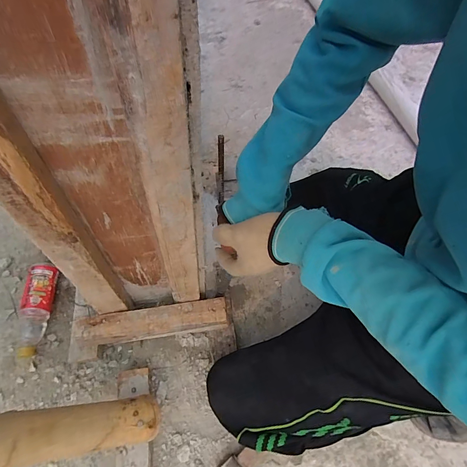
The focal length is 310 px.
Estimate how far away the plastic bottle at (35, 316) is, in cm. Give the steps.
Opposite edges: (44, 263), (26, 358)
True size ≈ 20.5 cm
Apparent size = √((44 − 26)² + (358 − 263)²) = 97 px
Depth = focal length × true size / apparent size = 310 × 20.5 / 97 = 65.5 cm
